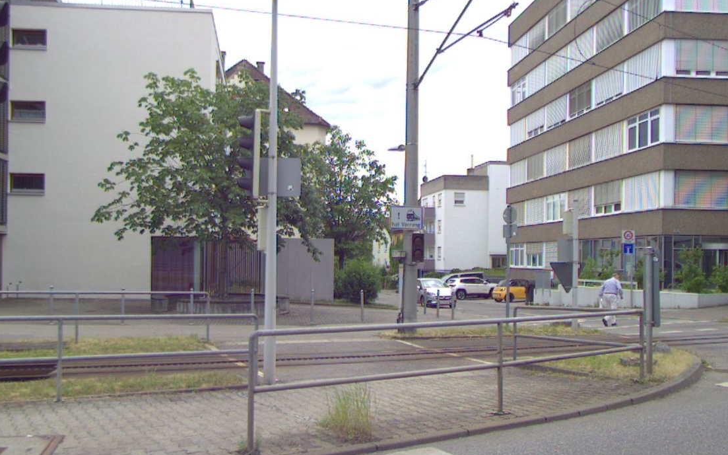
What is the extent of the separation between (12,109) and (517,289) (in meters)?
31.7

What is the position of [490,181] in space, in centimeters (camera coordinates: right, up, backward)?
(1313, 457, -7007)

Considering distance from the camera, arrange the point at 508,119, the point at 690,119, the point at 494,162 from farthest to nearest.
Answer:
the point at 494,162
the point at 508,119
the point at 690,119

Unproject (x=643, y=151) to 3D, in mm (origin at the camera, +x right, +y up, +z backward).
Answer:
(15153, 3930, -36947)

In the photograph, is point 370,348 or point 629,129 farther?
point 629,129

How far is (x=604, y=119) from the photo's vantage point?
41.1 meters

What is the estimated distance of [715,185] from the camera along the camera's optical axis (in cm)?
3598

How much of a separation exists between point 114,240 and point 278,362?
56.3 ft

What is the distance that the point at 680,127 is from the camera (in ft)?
118

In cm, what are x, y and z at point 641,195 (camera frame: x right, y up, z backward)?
(1516, 163, -3715)

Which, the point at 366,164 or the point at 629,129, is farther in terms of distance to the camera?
the point at 629,129

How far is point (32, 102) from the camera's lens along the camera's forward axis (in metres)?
24.8

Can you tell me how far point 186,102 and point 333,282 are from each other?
13024mm

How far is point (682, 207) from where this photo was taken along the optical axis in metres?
35.5

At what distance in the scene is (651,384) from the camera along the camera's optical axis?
25.8 ft

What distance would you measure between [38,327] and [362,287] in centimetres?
1452

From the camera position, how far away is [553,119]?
50650 millimetres

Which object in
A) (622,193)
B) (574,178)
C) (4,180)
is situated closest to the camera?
(4,180)

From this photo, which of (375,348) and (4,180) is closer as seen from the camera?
(375,348)

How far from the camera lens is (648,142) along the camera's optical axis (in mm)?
36432

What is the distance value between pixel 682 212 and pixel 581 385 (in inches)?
1226

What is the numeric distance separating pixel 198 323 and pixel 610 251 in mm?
23775

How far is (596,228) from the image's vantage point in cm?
4171
